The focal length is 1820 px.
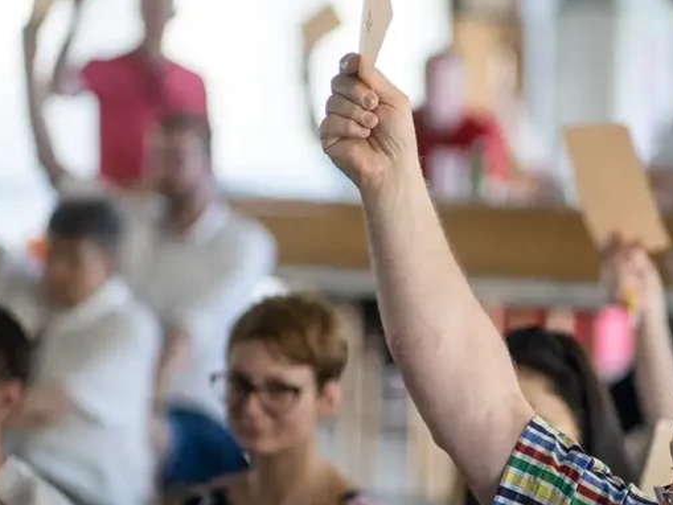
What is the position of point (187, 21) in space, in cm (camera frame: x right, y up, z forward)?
(-68, 106, 841)

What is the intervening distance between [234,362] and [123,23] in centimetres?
537

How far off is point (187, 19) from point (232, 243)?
3.75m

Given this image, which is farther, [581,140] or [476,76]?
[476,76]

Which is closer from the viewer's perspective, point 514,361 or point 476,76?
point 514,361

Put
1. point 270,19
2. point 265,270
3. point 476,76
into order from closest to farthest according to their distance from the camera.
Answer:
1. point 265,270
2. point 270,19
3. point 476,76

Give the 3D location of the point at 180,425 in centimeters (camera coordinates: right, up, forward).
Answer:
(-35, -39, 415)

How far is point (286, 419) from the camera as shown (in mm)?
2600

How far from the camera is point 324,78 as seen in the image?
31.3ft

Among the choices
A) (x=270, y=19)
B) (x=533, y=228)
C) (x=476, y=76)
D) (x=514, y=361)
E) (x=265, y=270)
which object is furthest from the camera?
(x=476, y=76)

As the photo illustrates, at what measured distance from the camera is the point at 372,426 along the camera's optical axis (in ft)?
22.8

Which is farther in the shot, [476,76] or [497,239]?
[476,76]

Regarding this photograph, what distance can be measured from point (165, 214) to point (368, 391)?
2.17 meters

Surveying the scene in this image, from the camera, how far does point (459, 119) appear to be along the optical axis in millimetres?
7305

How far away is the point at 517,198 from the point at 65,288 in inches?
139

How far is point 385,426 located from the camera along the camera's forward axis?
7928mm

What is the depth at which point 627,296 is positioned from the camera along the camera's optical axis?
282 centimetres

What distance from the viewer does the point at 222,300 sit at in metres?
4.74

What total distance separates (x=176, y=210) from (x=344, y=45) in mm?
4887

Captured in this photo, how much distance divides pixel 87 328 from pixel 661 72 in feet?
29.2

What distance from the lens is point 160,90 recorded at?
5.63 m

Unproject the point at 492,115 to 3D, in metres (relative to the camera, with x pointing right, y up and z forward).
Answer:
(0.83, 0.73, 9.70)

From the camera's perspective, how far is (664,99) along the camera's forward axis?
1257cm
